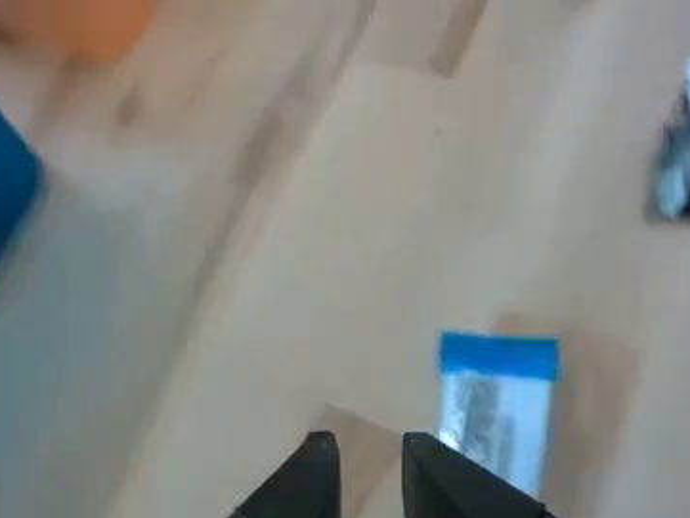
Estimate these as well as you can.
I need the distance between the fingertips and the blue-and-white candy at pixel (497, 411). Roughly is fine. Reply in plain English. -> roughly 0.08 meters
